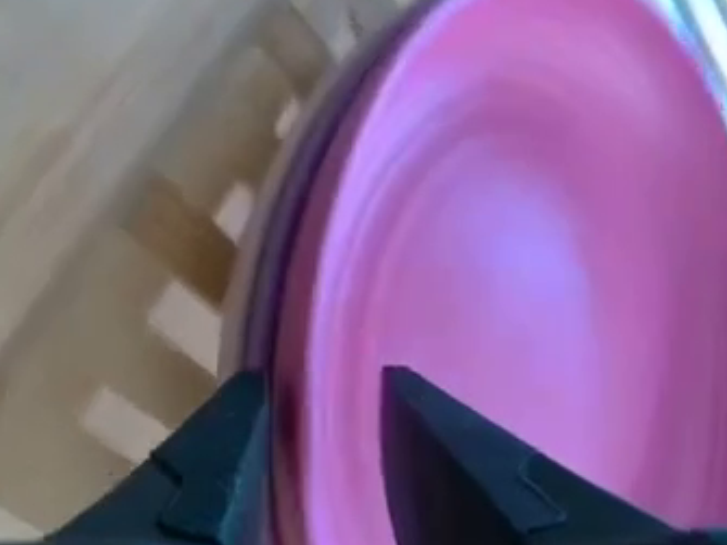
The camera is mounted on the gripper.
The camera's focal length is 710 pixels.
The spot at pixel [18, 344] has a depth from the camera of 13.1 centimeters.
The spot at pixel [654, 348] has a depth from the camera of 23.3 centimeters.
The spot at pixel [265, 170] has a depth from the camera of 16.1 centimeters.
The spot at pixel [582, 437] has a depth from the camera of 21.2 centimeters.
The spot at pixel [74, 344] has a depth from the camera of 13.0 centimeters.
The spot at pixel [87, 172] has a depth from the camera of 29.8 centimeters.
